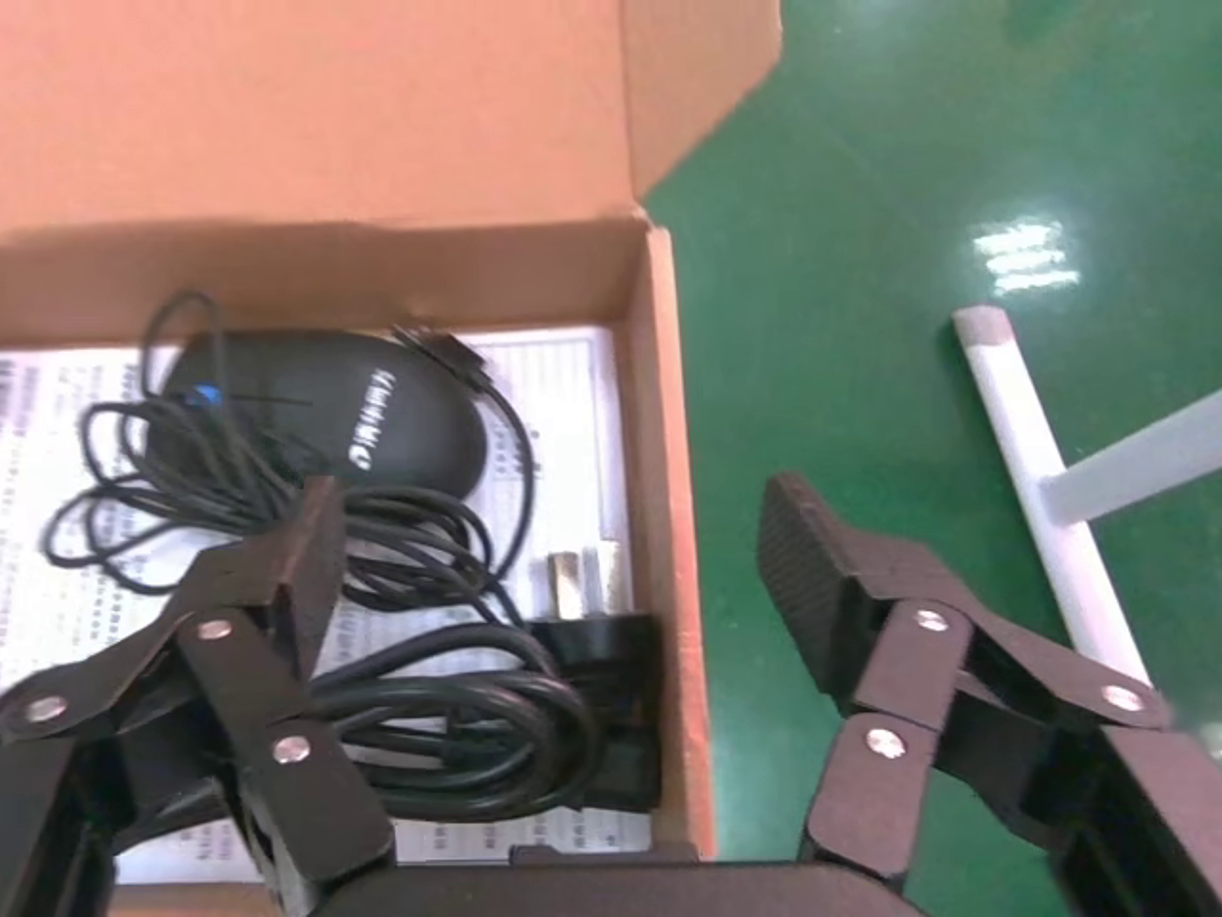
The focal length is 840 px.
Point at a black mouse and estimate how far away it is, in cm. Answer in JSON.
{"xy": [363, 409], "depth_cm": 22.4}
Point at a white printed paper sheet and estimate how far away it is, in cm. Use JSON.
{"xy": [27, 616], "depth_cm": 24.5}
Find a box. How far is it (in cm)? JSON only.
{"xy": [358, 163], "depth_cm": 22.2}
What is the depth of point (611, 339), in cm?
25.8
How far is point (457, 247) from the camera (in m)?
0.229
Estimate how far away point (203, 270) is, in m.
0.241
